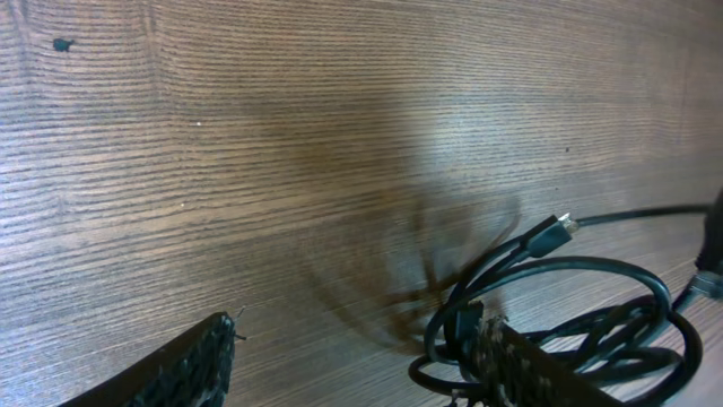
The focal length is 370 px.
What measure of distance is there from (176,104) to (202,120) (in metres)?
0.011

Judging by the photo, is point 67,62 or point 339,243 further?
point 339,243

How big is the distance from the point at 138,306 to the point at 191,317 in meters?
0.020

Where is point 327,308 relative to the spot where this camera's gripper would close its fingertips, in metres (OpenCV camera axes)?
(-0.017, 0.018, 0.089)

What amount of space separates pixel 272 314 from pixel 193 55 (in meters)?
0.115

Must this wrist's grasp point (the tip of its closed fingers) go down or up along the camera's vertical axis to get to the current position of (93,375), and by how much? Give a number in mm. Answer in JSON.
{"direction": "down", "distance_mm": 31}

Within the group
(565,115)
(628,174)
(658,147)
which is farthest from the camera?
(658,147)

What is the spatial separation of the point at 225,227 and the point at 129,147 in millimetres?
47

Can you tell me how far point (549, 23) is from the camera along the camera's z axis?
0.241 metres

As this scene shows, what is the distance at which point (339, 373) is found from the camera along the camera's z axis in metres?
0.192

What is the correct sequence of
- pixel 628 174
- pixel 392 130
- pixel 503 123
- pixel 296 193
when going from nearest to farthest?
pixel 296 193, pixel 392 130, pixel 503 123, pixel 628 174

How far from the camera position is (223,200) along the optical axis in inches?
6.06

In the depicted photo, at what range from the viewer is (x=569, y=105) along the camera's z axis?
261 millimetres

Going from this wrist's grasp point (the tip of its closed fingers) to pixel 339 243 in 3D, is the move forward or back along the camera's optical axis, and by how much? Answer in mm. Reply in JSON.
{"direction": "forward", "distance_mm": 88}

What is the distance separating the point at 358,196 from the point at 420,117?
56mm

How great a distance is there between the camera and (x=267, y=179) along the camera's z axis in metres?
0.162

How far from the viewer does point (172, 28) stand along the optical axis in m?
0.138

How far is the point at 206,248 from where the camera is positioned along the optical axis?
6.01 inches

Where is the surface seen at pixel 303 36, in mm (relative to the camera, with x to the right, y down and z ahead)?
(-26, -75, 162)

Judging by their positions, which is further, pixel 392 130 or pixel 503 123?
pixel 503 123

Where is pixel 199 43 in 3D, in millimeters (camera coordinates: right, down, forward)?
(-64, -63, 143)

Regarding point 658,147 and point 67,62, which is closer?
point 67,62

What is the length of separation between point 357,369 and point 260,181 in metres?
0.114

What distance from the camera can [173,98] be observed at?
0.141 m

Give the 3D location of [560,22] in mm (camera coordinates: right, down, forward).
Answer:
(135, -124, 247)

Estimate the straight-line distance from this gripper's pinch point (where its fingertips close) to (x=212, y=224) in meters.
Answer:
0.088

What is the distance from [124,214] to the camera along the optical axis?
0.137 m
